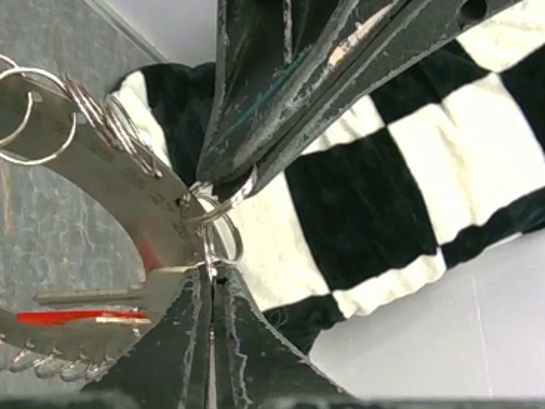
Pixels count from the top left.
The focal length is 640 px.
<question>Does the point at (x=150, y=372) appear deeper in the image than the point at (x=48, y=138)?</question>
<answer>no</answer>
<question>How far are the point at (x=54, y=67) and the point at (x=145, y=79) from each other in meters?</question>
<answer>Estimated: 0.121 metres.</answer>
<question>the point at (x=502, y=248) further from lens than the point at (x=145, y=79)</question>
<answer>yes</answer>
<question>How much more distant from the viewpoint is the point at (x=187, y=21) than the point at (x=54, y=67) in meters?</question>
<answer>Depth difference is 0.199 metres.</answer>
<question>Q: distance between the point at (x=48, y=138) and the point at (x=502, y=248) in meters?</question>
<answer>Roughly 0.824 metres in a straight line.</answer>
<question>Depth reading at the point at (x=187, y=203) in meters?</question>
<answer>The camera is 0.161 metres from the point at (x=187, y=203).</answer>
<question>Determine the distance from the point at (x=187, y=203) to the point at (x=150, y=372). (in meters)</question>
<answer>Looks like 0.081 metres.</answer>
